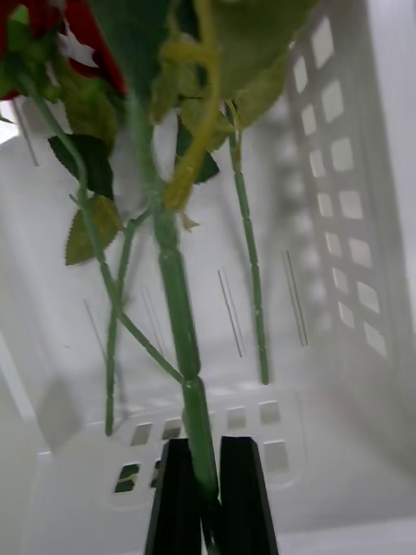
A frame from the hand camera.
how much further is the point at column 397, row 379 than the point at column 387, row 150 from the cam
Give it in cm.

~4.6 cm

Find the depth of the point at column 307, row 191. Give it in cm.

~22.6 cm

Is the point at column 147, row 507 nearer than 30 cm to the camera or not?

yes

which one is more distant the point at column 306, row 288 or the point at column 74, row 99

the point at column 306, row 288

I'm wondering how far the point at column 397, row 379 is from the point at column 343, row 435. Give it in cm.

~6.2 cm

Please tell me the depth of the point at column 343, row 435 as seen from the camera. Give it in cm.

~21.3 cm

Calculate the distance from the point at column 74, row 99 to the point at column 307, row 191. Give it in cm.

~15.8 cm

